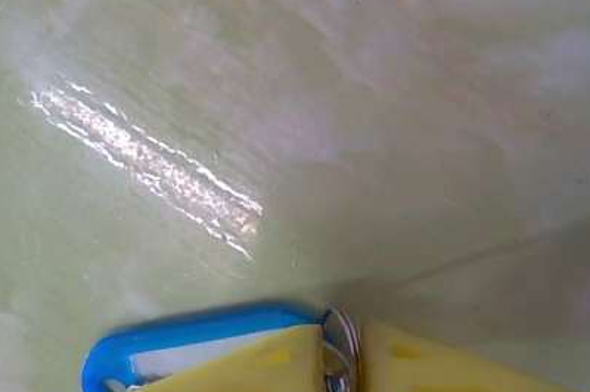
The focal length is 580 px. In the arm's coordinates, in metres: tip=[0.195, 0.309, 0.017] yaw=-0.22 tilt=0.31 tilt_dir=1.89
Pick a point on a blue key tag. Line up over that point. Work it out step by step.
Blue key tag: at (170, 344)
Going straight down, the gripper lands at: (342, 345)
Offset right in the picture ≈ -0.032 m
Offset up in the picture ≈ -0.003 m
Picture right, in the arm's axes = (cos(yaw), sin(yaw)) = (cos(-0.22), sin(-0.22)) = (0.976, -0.218)
Picture up, in the arm's axes = (-sin(yaw), cos(yaw)) = (0.218, 0.976)
Move = offset right * picture right + offset up * picture up = -0.032 * (0.976, -0.218) + (-0.003) * (0.218, 0.976) = (-0.032, 0.004) m
New position = tip + move = (0.195, 0.309) + (-0.032, 0.004) = (0.163, 0.313) m
Distance to move = sqrt((-0.032)^2 + 0.004^2) = 0.032 m
Lined up before moving (within 0.02 m)? 0.032 >= 0.02, so no
